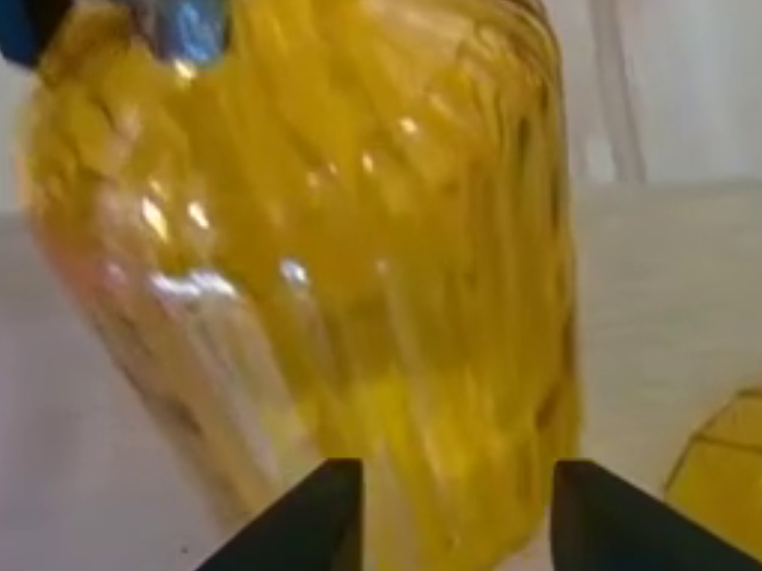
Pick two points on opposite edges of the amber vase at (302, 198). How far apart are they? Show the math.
Actual span ~ 5.7 cm
Endpoints: (33, 220), (568, 178)
Apparent span = sqrt((568 - 33)**2 + (220 - 178)**2) = 537 px
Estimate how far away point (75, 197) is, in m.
0.096
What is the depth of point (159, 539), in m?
0.172
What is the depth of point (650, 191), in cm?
18.5
